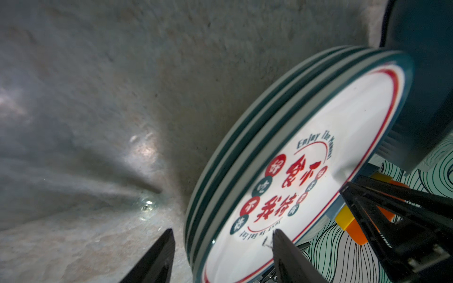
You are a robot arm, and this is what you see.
**Question:** I'm the arm. In my wrist camera, how far is the teal-banded plate @ (x=309, y=148) above or below where I'm pointing?
**Answer:** Up by 3.3 cm

**Question:** Is the teal-banded plate @ (x=309, y=148) still farther away than 6 cm along the line the tool tip is pointing? (yes/no)
**Answer:** No

**Question:** Left or right: where is the teal-banded plate @ (x=309, y=148) relative to the jaws?
**Answer:** Right

